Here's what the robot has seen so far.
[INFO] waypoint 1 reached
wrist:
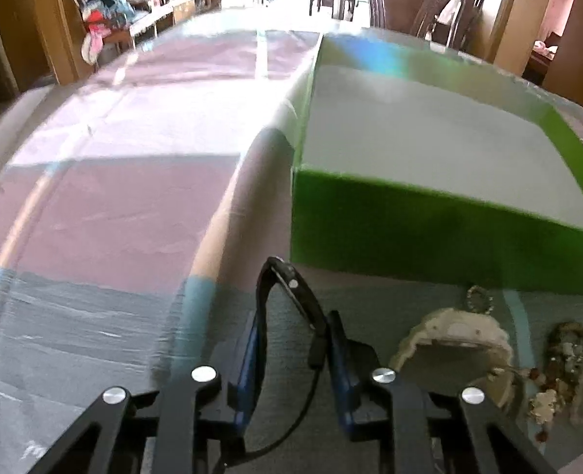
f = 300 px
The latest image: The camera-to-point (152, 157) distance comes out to 0.227 metres.
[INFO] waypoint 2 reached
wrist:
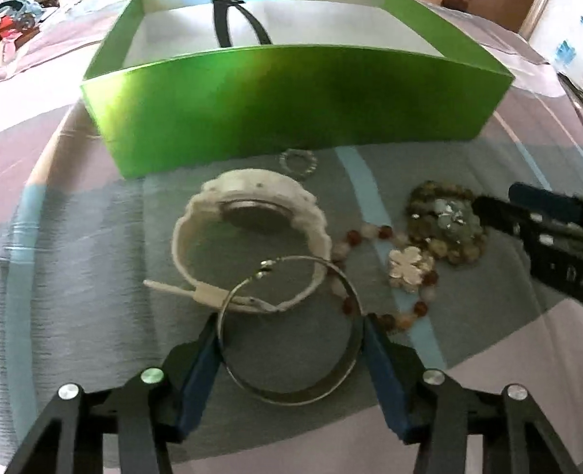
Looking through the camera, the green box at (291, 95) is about 0.142 metres away.
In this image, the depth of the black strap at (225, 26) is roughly 0.173 metres.
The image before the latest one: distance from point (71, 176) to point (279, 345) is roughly 0.233 metres
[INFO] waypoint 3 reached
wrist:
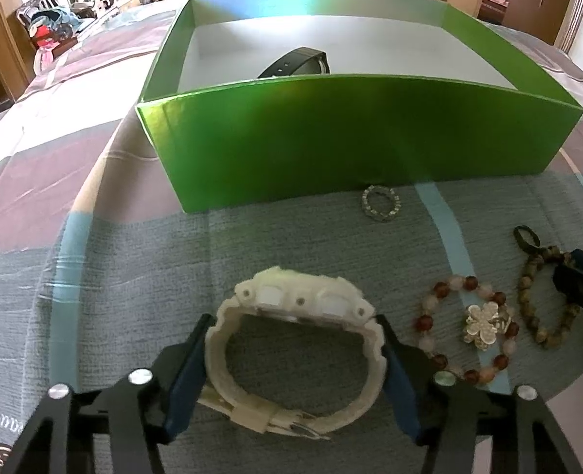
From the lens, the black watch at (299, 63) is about 0.178 metres away.
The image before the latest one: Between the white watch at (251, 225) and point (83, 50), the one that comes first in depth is the white watch at (251, 225).
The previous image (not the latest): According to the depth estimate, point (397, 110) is 0.168 metres from the camera.
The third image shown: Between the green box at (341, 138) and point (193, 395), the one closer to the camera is point (193, 395).
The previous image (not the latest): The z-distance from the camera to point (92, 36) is 0.274 metres.
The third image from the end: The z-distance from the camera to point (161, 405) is 0.060 metres.
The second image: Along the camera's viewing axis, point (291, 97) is 0.143 metres out.
